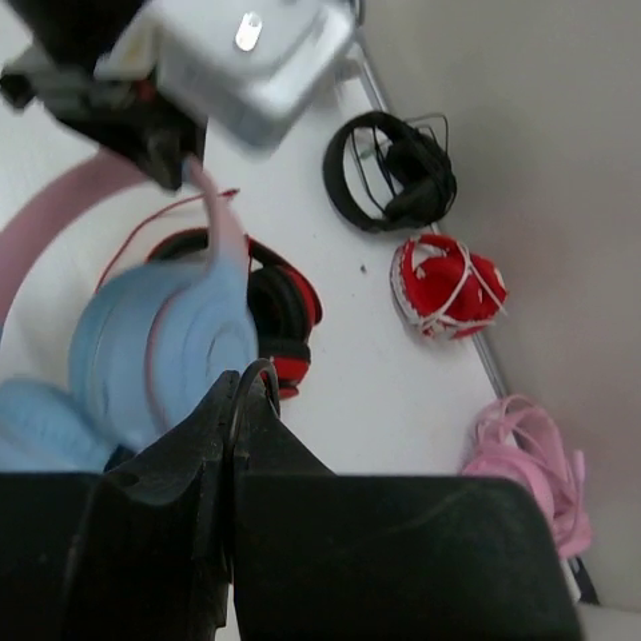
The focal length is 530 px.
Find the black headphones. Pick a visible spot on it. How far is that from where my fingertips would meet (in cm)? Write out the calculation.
Where the fingertips would meet: at (239, 384), depth ~ 14.9 cm
Black headphones: at (413, 159), depth ~ 68.9 cm
Ahead = object depth - fingertip depth = 68.9 - 14.9 = 54.0 cm
Right of the fingertips ~ 20.8 cm
Down from the fingertips ~ -22.6 cm
Straight-line distance = sqrt(ahead**2 + right**2 + down**2) = sqrt(54.0**2 + 20.8**2 + (-22.6)**2) = 62.1 cm
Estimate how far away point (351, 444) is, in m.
0.583
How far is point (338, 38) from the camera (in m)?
0.133
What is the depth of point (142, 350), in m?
0.201
